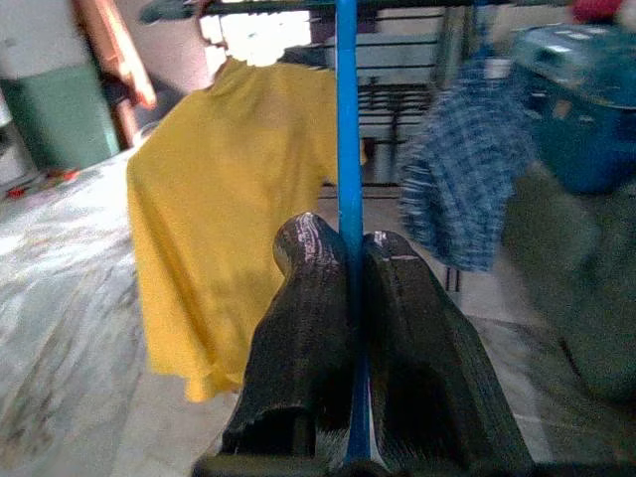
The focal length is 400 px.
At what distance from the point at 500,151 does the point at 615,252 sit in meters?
0.450

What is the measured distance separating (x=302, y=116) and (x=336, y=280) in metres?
0.595

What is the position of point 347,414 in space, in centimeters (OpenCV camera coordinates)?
(0.5, 3.0, 6.7)

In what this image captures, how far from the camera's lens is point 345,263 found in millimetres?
80

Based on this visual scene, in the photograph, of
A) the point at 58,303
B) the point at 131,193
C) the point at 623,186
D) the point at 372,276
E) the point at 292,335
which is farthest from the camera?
the point at 58,303

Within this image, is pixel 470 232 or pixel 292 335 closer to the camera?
pixel 292 335

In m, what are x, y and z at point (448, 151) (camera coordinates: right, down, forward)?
(0.165, -0.106, 0.501)

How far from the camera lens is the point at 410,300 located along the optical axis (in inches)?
2.70

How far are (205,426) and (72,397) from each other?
352 millimetres

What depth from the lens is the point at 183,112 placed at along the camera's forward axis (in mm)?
519

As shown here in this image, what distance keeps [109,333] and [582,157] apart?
4.127ft

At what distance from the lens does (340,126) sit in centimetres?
10.4

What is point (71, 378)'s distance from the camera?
1011 mm

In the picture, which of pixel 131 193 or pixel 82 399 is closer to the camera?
pixel 131 193

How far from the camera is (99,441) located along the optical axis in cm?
87.5

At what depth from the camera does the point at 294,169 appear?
2.092ft

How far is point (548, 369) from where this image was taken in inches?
37.60
